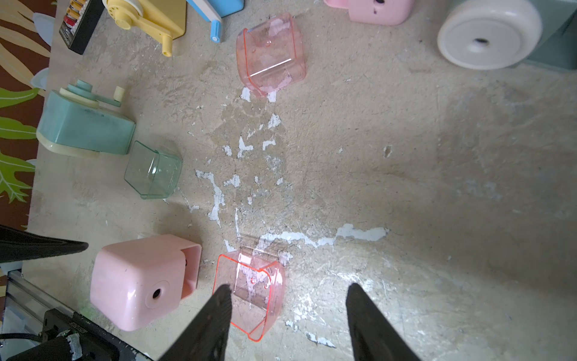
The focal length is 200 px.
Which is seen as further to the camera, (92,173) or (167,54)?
(92,173)

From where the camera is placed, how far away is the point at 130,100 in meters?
0.314

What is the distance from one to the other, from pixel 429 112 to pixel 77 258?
53.0 centimetres

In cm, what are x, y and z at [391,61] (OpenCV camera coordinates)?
(8.9, -9.3, 17.1)

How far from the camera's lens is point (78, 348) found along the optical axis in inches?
11.71

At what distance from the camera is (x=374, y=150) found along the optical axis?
0.562 feet

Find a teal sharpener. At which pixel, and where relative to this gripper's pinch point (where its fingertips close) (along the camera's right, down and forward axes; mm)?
(83, 128), offset (-254, -110, 157)

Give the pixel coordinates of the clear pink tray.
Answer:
[250, 291]

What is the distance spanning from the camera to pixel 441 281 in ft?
0.484

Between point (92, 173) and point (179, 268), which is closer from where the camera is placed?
point (179, 268)

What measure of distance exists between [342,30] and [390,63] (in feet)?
0.182

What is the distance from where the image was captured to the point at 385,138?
0.555ft

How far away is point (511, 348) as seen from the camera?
13.1cm

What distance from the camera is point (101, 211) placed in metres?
0.324

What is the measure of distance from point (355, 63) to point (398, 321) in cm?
20.3

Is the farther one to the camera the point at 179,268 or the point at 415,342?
the point at 179,268

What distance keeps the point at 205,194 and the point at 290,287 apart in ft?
0.448

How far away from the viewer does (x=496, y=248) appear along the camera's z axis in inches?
5.39

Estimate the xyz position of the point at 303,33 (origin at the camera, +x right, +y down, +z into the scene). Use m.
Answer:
(0.016, -0.138, 0.205)
